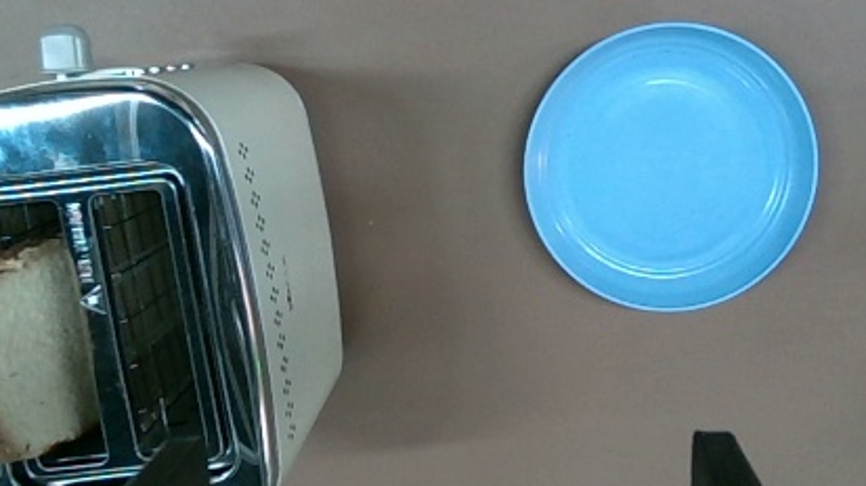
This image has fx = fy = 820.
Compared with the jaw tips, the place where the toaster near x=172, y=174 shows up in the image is higher.
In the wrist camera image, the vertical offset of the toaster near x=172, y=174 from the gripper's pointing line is 3 centimeters up.
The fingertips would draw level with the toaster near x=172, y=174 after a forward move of 23 centimeters.
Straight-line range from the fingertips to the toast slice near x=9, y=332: 31 centimeters.
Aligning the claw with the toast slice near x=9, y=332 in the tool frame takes 22 centimeters left and 5 centimeters down.
